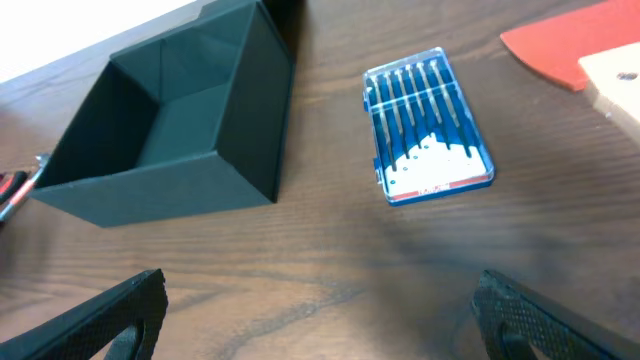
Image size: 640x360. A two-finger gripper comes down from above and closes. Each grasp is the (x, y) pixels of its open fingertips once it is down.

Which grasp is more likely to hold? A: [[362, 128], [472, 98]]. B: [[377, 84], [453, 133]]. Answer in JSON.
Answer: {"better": "A", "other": "too_narrow"}

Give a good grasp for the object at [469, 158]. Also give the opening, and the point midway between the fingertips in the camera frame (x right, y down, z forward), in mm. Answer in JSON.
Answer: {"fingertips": [[363, 138], [479, 106]], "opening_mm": 90, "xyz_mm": [80, -44, 255]}

